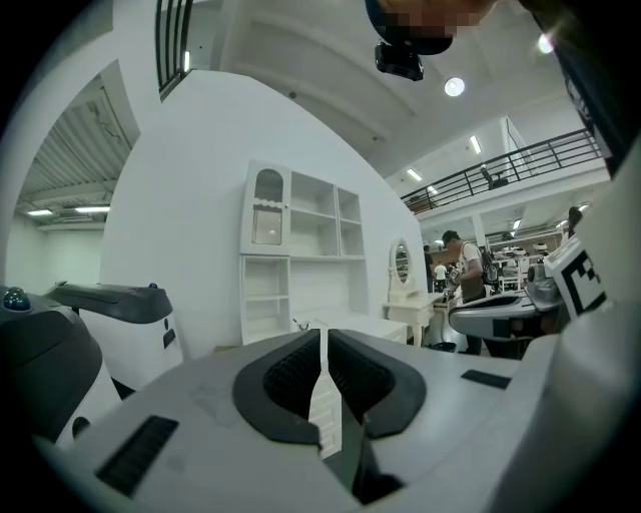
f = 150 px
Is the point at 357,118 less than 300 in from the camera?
Yes.
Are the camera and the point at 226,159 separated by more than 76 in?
No.
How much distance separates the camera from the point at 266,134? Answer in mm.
1166 mm.
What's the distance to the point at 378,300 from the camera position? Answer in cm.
161.9 cm.
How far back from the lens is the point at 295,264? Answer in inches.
47.2 in.
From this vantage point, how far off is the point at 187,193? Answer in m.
0.806 m.
